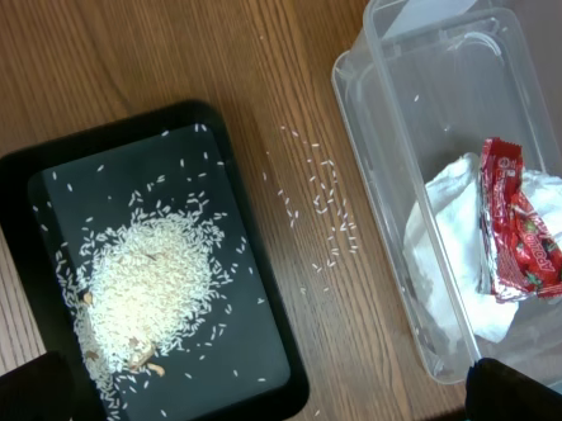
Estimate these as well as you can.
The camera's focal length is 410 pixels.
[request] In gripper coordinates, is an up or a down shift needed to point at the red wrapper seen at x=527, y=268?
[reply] down
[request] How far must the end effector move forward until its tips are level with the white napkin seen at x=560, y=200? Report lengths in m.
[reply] ~0.250 m
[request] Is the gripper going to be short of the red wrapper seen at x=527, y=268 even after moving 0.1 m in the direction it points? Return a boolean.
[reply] true
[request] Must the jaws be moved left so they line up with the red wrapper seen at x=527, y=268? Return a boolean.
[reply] false
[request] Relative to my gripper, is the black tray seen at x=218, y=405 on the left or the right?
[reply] left
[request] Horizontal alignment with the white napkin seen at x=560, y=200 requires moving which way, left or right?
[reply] right
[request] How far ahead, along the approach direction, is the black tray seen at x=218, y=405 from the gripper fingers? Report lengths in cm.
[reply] ~19.1 cm
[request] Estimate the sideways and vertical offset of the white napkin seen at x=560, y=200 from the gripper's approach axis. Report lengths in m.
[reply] right 0.242 m, down 0.057 m
